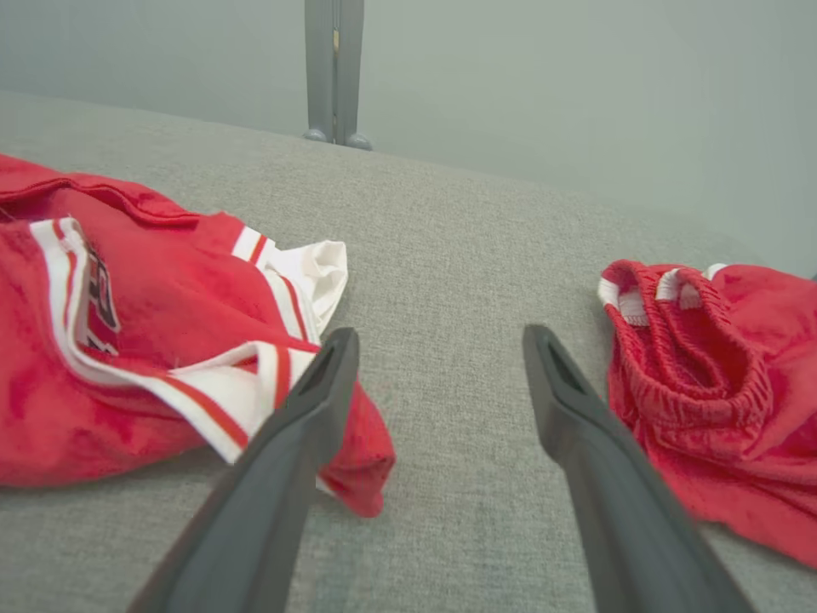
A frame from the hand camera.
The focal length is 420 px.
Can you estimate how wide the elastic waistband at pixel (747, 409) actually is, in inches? 2 in
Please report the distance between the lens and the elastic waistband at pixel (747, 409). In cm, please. 15 cm
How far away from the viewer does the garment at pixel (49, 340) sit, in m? 0.14 m
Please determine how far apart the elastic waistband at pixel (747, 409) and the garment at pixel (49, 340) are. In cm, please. 25 cm
